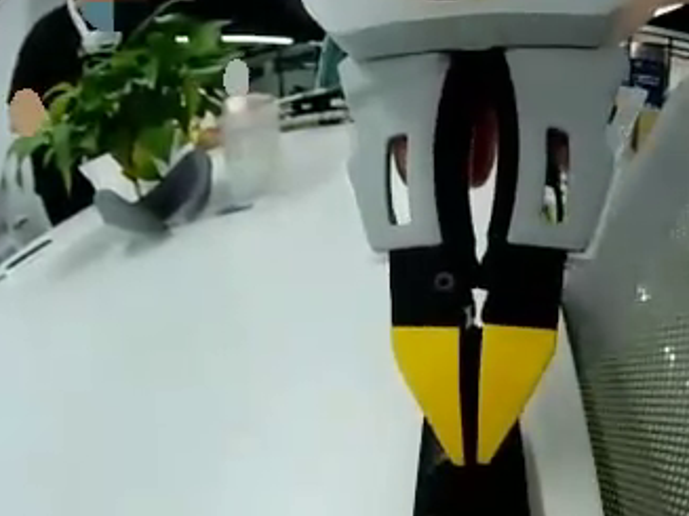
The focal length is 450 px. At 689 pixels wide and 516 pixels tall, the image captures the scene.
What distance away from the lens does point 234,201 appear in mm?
599

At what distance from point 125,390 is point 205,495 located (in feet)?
0.39

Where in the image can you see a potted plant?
(131, 102)

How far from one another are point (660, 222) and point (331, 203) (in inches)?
15.35

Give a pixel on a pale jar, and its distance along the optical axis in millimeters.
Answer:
[249,144], 568 millimeters

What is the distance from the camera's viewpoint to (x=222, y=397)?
222 millimetres

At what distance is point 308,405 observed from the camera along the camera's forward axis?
0.665ft

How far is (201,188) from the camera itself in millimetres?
578

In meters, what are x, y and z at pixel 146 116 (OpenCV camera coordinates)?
(-0.281, -0.202, 0.550)

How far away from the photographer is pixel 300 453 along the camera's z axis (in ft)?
0.57

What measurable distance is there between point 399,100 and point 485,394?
9.1 centimetres

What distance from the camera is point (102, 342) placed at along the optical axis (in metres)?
0.32

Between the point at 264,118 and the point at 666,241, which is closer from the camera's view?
the point at 666,241

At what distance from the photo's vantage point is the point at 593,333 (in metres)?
0.21

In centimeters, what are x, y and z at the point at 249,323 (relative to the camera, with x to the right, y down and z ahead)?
(-6.4, 4.0, 29.0)

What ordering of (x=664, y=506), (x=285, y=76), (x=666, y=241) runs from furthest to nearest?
(x=285, y=76), (x=666, y=241), (x=664, y=506)

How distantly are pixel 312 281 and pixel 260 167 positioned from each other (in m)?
0.30

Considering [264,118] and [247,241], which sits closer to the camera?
[247,241]

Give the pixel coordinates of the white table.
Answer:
[100, 491]

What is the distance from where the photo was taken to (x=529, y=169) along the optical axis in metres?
0.11
